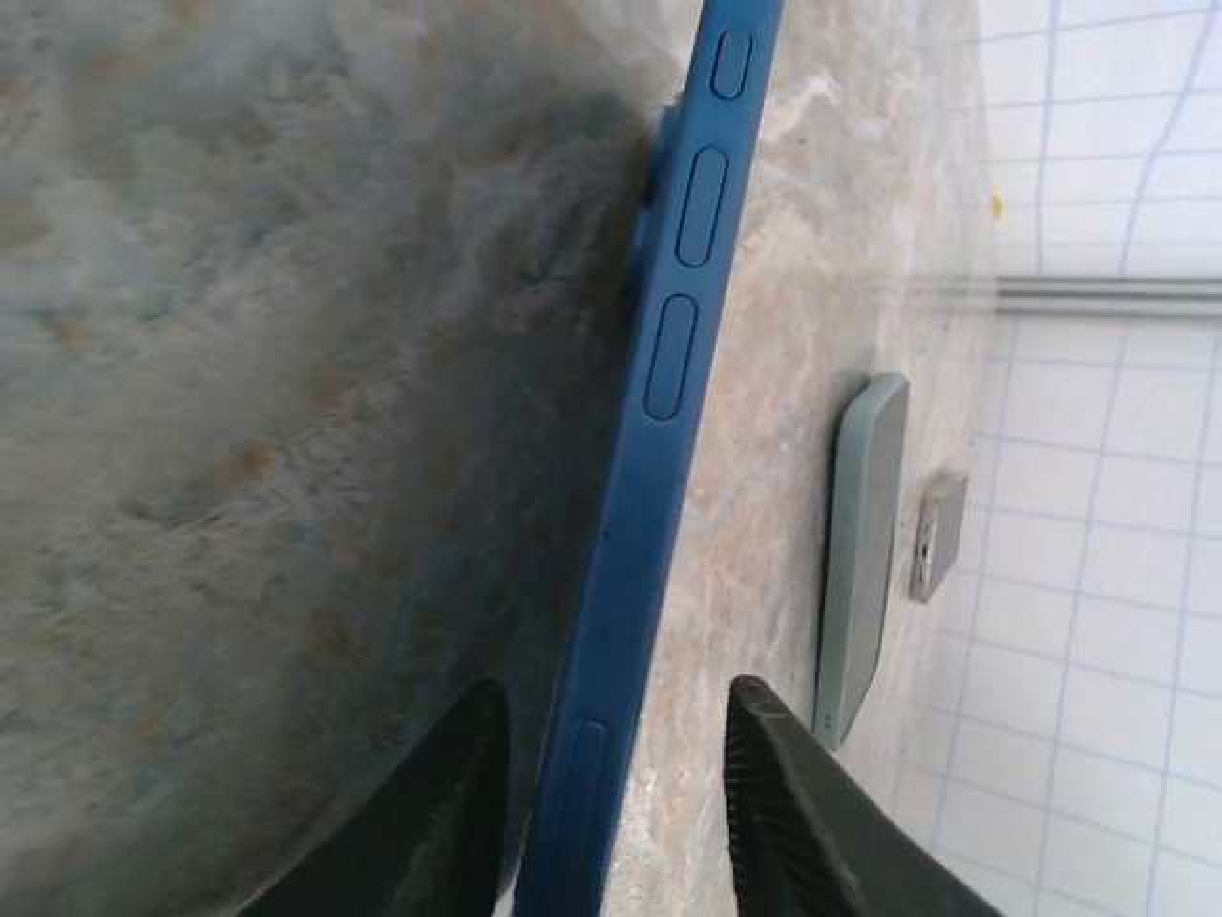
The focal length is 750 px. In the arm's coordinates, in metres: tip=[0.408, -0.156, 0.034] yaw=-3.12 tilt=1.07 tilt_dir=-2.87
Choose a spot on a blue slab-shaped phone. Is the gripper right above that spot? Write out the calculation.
Blue slab-shaped phone: pixel (707, 138)
Spot straight below the gripper: (460, 668)
Offset right in the picture ≈ 0.005 m
Offset up in the picture ≈ 0.069 m
Picture right, in the arm's axes = (cos(yaw), sin(yaw)) = (cos(-3.12), sin(-3.12)) = (-1.000, -0.022)
Picture up, in the arm's axes = (-sin(yaw), cos(yaw)) = (0.022, -1.000)
Move = offset right · picture right + offset up · picture up = 0.005 · (-1.000, -0.022) + 0.069 · (0.022, -1.000) = (-0.003, -0.069) m
Goal = tip + move = (0.408, -0.156) + (-0.003, -0.069) = (0.405, -0.225) m
Distance to move = √((-0.003)² + (-0.069)²) = 0.069 m
Lined up (within 0.02 m)? 0.069 ≥ 0.02, so no
